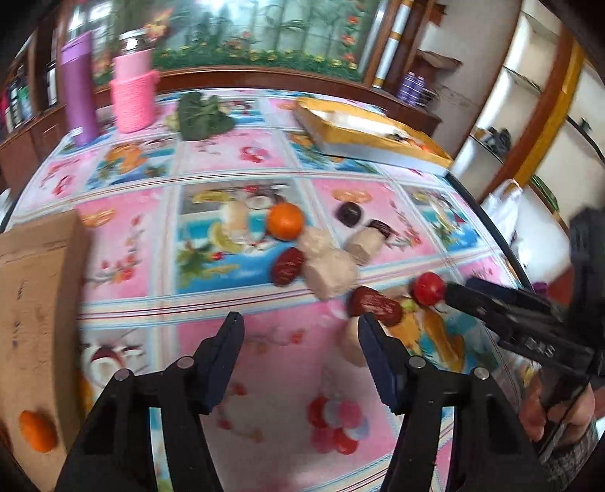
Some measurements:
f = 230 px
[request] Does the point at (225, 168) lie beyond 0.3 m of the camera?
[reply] No
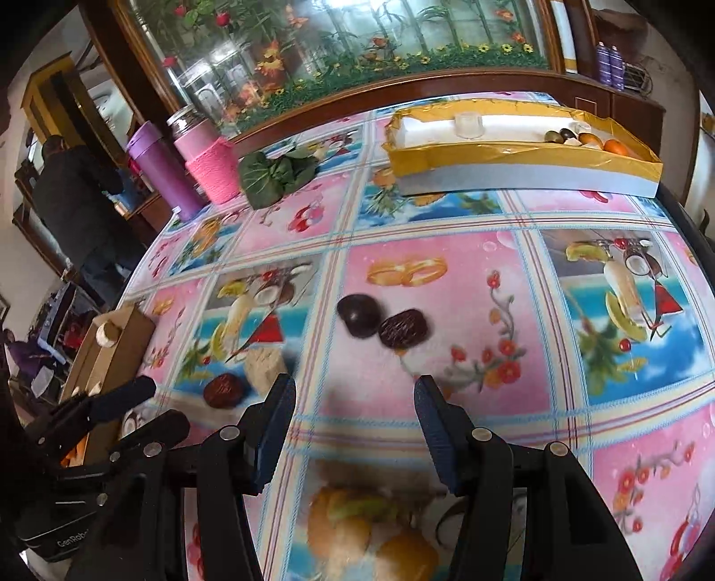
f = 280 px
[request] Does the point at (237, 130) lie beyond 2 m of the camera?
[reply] No
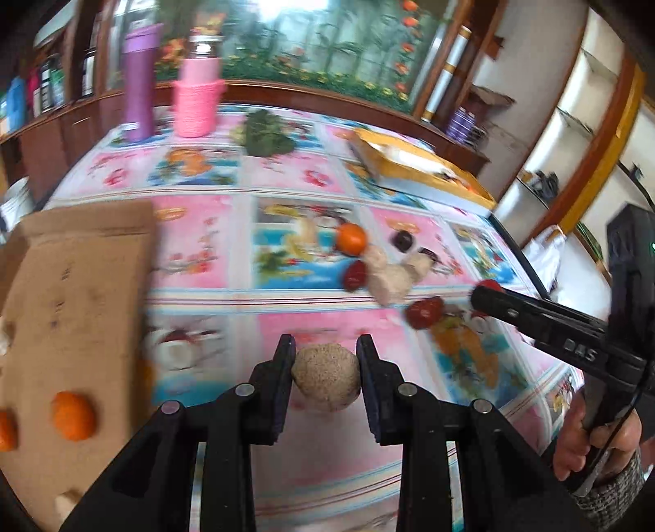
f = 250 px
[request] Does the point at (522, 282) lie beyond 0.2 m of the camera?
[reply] Yes
